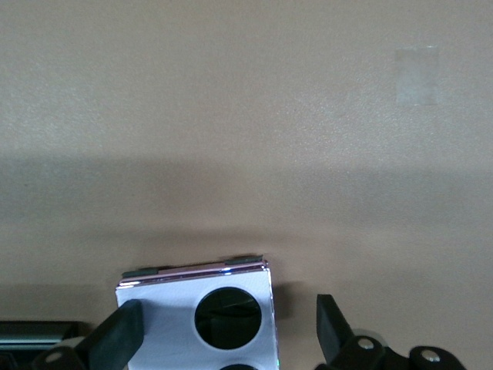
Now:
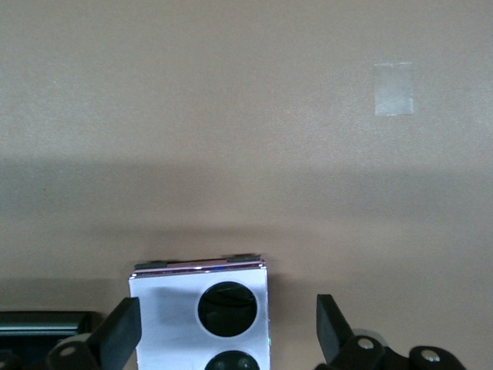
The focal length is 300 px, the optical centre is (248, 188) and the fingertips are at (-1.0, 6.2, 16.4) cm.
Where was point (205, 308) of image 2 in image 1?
[203, 318]
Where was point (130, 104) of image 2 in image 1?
[123, 90]
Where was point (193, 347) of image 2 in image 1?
[192, 362]
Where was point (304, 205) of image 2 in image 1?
[316, 204]
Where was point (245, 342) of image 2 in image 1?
[250, 354]
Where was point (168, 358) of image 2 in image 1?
out of view
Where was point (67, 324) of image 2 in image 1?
[49, 336]
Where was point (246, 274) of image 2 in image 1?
[246, 278]
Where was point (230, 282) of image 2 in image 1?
[230, 288]
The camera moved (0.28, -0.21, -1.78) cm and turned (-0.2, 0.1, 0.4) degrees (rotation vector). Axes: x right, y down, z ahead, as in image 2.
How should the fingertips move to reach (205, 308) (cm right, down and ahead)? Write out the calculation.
Same point in image 1: (203, 318)
Lens distortion: small
Without the rotation = (203, 318) rotated by (0.2, -0.1, -0.4) degrees = (203, 317)
Disparity in y = 317 − 308 = 9 px, too small to triangulate
Depth ≈ 16.3 cm
Right of the camera = (x − centre x) × depth / focal length = (205 − 248) × 16.3 / 300 = -2.3 cm
Down from the camera = (y − centre y) × depth / focal length = (308 − 188) × 16.3 / 300 = 6.5 cm
Offset = (right, down, depth) − fingertips = (-2.3, 6.5, 16.3) − (-1.0, 6.2, 16.4) = (-1.3, 0.3, -0.1) cm
Would the fingertips close on that exact spot? yes
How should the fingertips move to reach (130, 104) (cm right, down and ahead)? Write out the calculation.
Same point in image 1: (123, 90)
Lens distortion: small
Without the rotation = (123, 90) rotated by (0.2, -0.1, -0.4) degrees = (122, 90)
Disparity in y = 90 − 104 = -14 px
Pixels from centre = 90 − 188 = -98 px
Depth = (focal length × move down − pixels from centre × move ahead) / disparity = (300 × (-0.21) − (-98) × (-1.78)) / (-14) = (-63 − 174.44) / (-14) = -237.44 / (-14) = 17.0 cm
Right of the camera = (x − centre x) × depth / focal length = (130 − 248) × 17.0 / 300 = -6.7 cm
Down from the camera = (y − centre y) × depth / focal length = (104 − 188) × 17.0 / 300 = -4.8 cm
Offset = (right, down, depth) − fingertips = (-6.7, -4.8, 17.0) − (-1.0, 6.2, 16.4) = (-5.7, -11.0, 0.6) cm
Would the fingertips close on that exact spot? no
